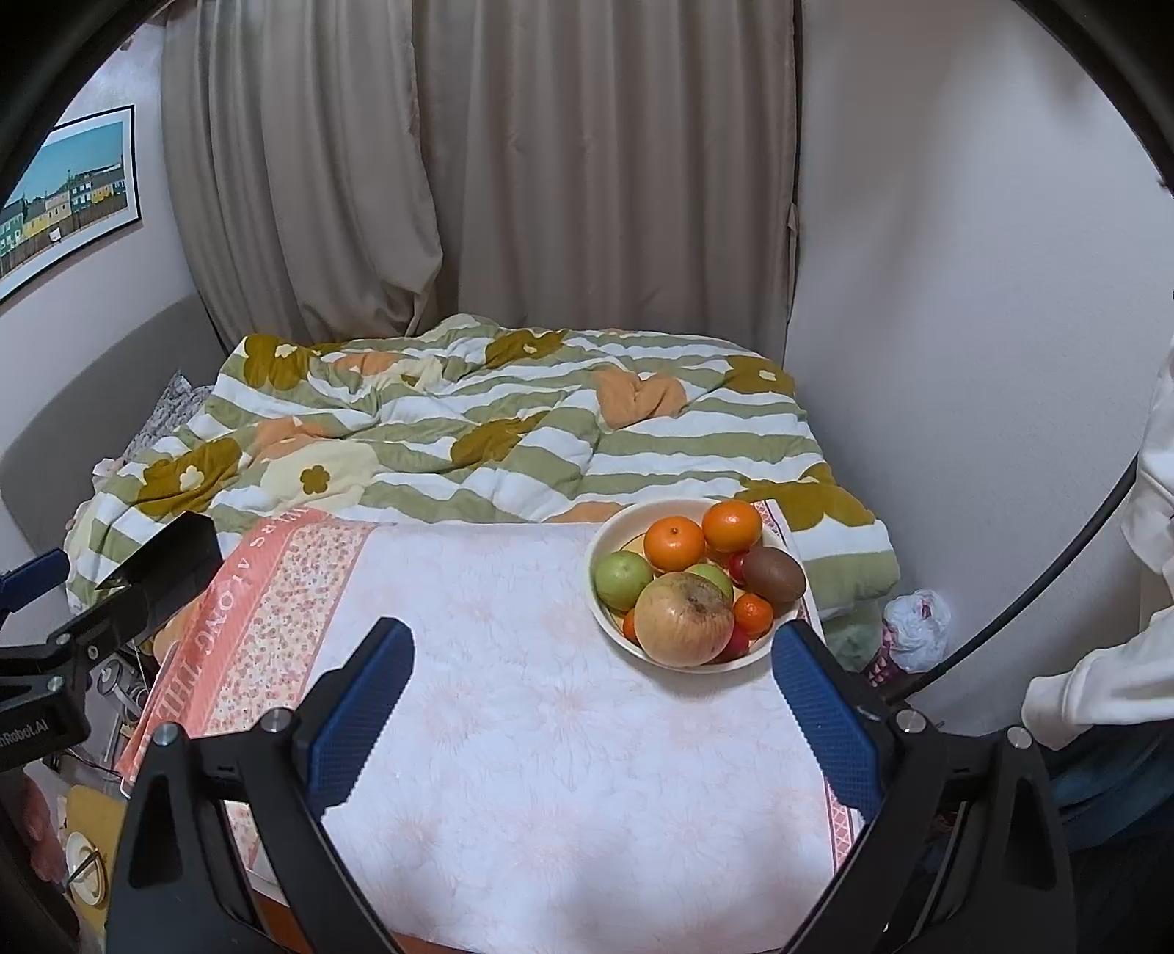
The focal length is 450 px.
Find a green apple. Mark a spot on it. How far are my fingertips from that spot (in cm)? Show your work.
Where the fingertips would meet: at (591, 625), depth ≈ 12.9 cm
Green apple: at (622, 581), depth ≈ 37.5 cm
Ahead = object depth − fingertip depth = 37.5 − 12.9 = 24.6 cm
Right of the fingertips ≈ 2.8 cm
Down from the fingertips ≈ 3.1 cm
Straight-line distance = √(ahead² + right² + down²) = √(24.6² + 2.8² + 3.1²) = 25.0 cm
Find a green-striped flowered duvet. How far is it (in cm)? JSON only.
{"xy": [497, 424], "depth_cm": 93.1}
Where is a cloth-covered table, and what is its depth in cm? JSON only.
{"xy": [515, 706], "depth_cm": 33.8}
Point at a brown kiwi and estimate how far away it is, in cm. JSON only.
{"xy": [775, 574], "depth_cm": 35.9}
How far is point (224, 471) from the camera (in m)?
0.85
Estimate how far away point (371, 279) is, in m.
1.24
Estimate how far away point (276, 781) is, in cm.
4.9
